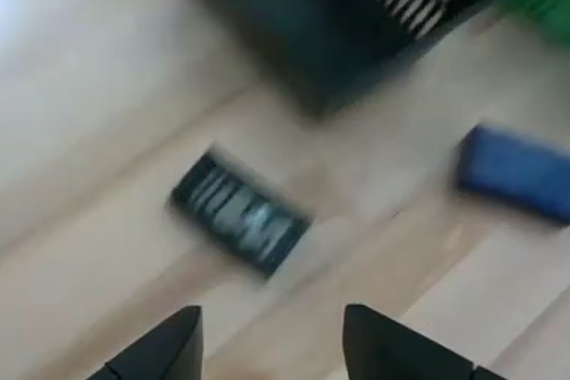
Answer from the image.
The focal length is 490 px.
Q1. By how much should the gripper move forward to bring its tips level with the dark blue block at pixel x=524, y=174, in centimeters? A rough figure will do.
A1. 14 centimeters

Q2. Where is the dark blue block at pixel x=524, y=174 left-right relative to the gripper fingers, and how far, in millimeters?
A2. 135 millimeters to the right

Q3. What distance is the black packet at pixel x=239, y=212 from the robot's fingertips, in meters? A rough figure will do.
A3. 0.12 meters

